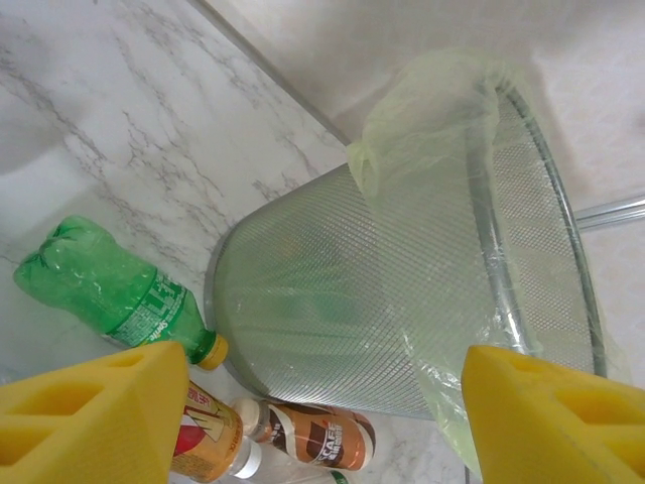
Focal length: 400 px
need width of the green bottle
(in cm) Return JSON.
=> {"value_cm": 5.7}
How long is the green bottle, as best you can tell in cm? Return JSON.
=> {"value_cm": 14.5}
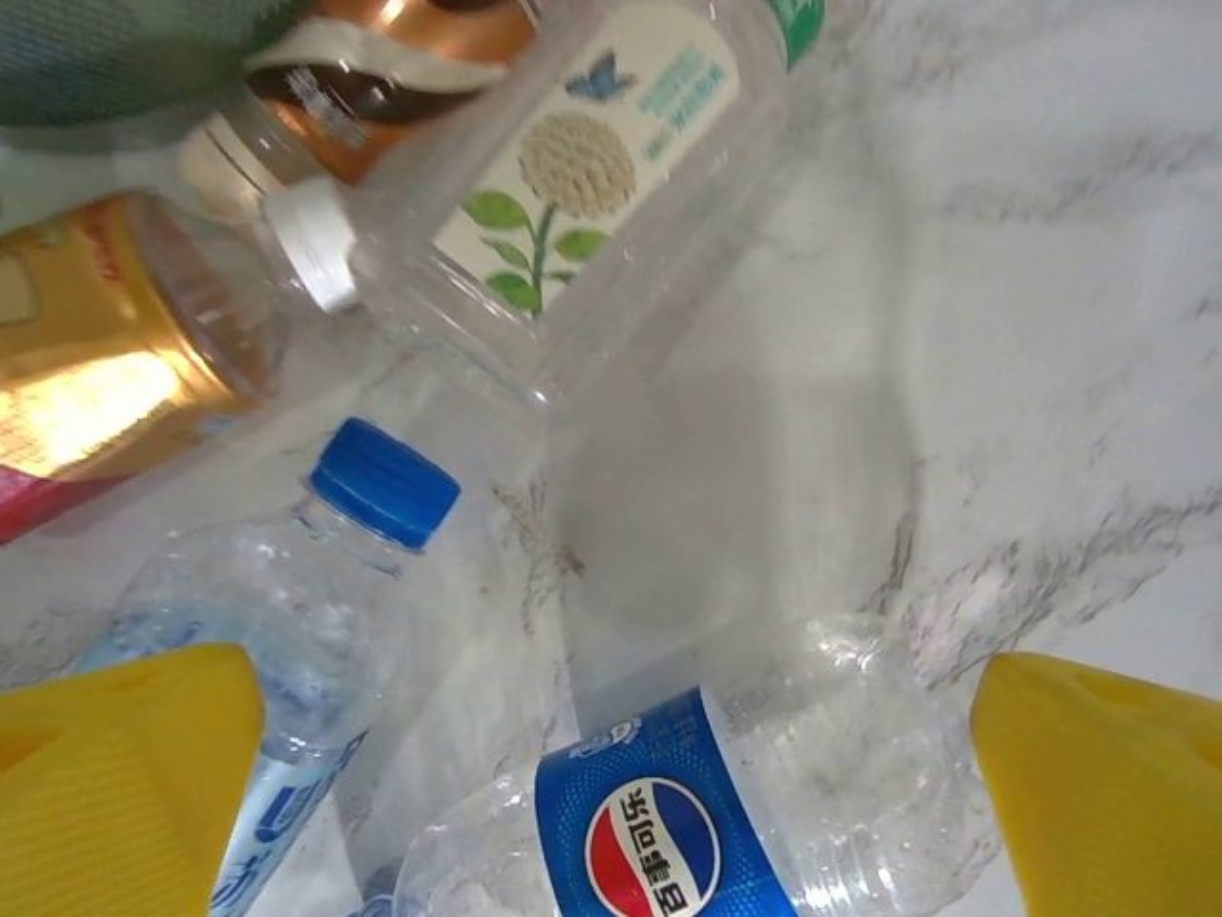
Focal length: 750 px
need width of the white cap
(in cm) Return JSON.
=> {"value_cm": 1.6}
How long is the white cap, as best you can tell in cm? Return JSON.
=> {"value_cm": 2.9}
